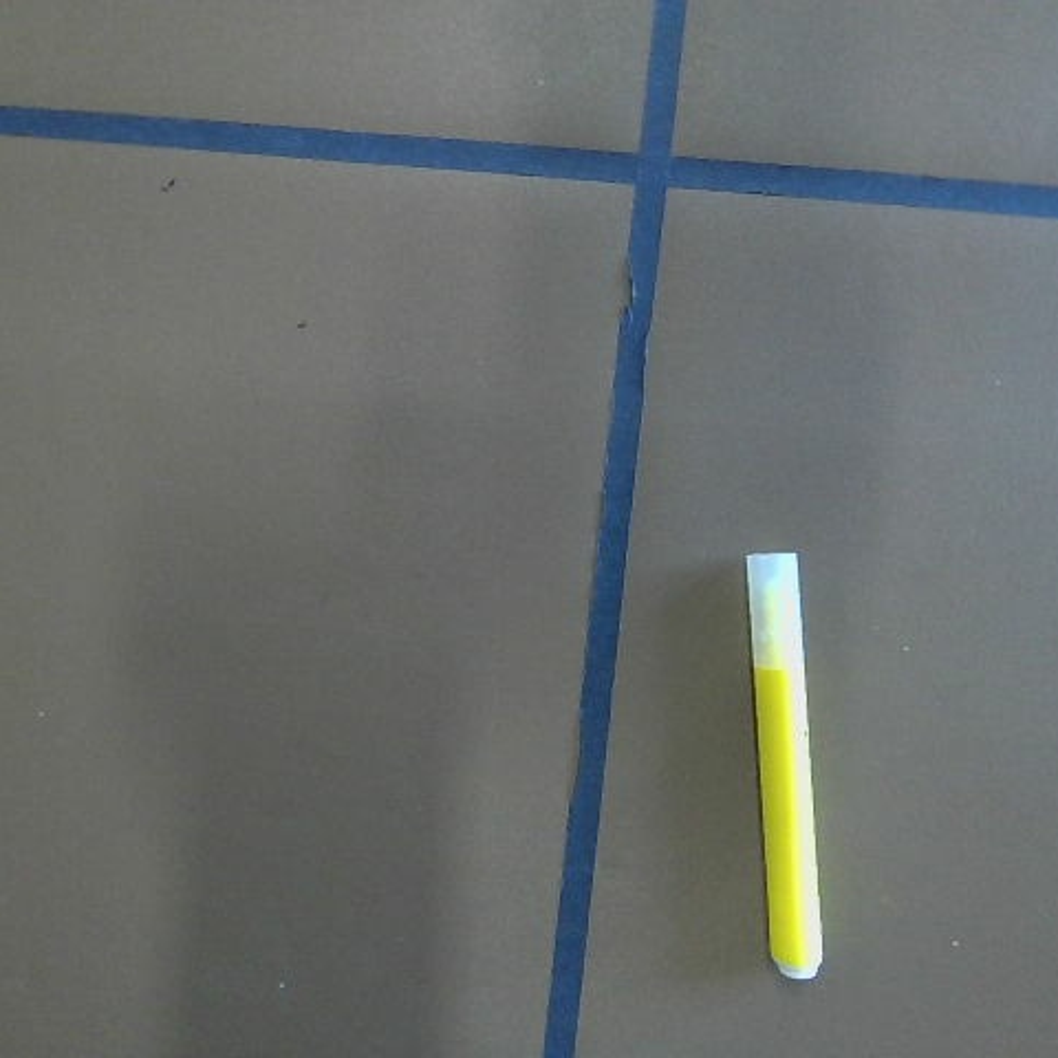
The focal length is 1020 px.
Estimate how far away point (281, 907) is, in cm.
33.8
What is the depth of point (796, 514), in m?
0.328
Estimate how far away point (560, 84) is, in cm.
33.3
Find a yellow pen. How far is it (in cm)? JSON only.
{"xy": [785, 761], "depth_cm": 32.2}
